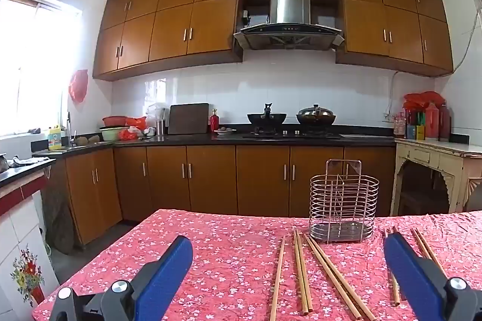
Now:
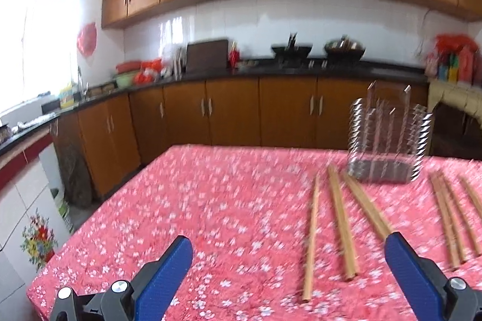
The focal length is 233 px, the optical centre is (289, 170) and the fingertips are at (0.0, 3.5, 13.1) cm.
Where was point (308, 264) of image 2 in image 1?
[273, 304]
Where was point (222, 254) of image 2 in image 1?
[206, 296]
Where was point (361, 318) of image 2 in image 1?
out of view
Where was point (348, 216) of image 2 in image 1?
[307, 269]
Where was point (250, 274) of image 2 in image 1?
[228, 310]
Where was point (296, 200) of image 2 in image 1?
[265, 257]
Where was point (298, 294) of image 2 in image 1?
out of view
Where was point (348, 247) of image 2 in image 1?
[305, 291]
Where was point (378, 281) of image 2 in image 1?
[329, 315]
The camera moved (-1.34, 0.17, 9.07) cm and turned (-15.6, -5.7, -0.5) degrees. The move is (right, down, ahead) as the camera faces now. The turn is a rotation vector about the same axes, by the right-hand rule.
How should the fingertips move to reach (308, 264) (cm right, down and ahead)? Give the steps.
In image 1: (273, 304)
Lens distortion: too large to triangulate
Depth ≈ 23.4 cm
Right of the camera ≈ 2.1 cm
Down from the camera ≈ 10.2 cm
From the fingertips = (right, down, depth) - fingertips = (2.1, 10.2, 23.4) - (0.0, 3.5, 13.1) = (2.1, 6.7, 10.3) cm
Would the fingertips close on that exact spot? no
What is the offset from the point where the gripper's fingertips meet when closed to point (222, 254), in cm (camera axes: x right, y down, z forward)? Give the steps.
In image 1: (206, 296)
Lens distortion: too large to triangulate
Depth ≈ 25.0 cm
Right of the camera ≈ -7.8 cm
Down from the camera ≈ 9.8 cm
From the fingertips = (right, down, depth) - fingertips = (-7.8, 9.8, 25.0) - (0.0, 3.5, 13.1) = (-7.8, 6.3, 11.9) cm
Would the fingertips close on that exact spot? no
